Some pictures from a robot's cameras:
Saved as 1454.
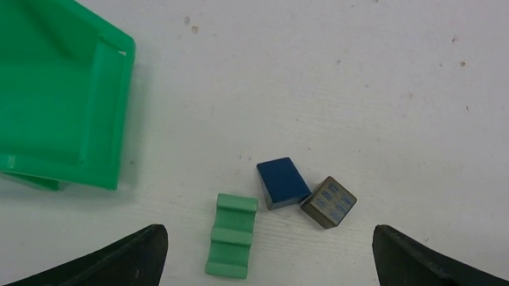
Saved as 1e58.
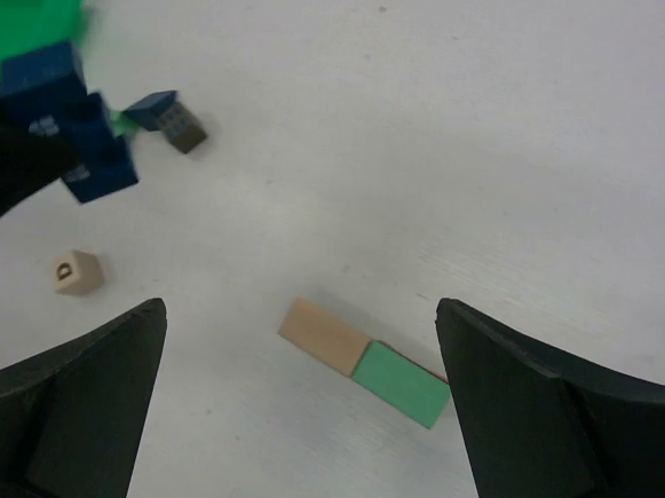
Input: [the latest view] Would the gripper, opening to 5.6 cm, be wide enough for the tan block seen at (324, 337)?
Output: yes
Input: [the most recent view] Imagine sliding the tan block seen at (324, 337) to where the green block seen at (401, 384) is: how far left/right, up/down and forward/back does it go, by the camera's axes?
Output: right: 4.8 cm; down: 2.6 cm; back: 1.8 cm
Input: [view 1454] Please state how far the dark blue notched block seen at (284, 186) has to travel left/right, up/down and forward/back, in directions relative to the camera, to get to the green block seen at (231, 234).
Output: left: 3.8 cm; down: 3.5 cm; back: 1.3 cm
